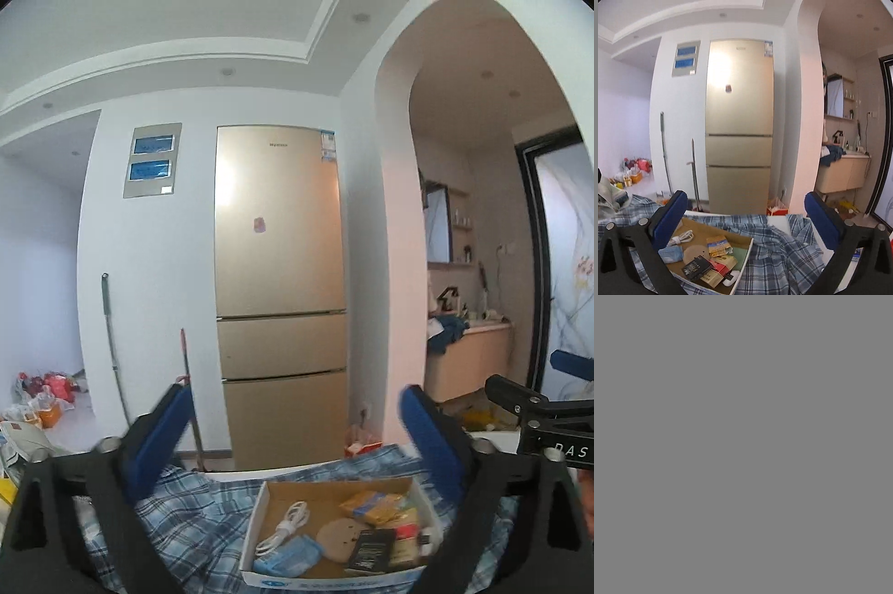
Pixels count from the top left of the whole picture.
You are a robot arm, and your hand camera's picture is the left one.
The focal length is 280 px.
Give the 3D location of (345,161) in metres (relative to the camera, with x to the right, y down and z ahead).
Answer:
(0.314, -0.889, 1.672)

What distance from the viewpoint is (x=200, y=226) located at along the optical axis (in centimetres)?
149.4

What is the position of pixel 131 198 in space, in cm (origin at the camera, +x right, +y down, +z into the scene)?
(-98.3, -59.9, 139.0)

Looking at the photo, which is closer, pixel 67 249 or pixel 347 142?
pixel 347 142

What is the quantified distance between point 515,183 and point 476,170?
1.457ft

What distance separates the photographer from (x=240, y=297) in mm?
1057

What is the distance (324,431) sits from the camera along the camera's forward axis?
1137mm

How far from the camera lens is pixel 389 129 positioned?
1.269m

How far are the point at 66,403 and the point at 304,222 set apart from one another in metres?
2.696

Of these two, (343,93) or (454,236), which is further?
(454,236)

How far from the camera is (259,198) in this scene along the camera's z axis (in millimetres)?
1061

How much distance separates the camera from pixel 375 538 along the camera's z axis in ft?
0.743

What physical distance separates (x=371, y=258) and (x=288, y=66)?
1346 millimetres

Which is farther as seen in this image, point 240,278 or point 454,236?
point 454,236

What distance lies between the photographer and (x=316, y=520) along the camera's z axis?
0.311m

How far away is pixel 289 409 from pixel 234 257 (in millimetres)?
656

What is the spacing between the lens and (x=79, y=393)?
2.244m
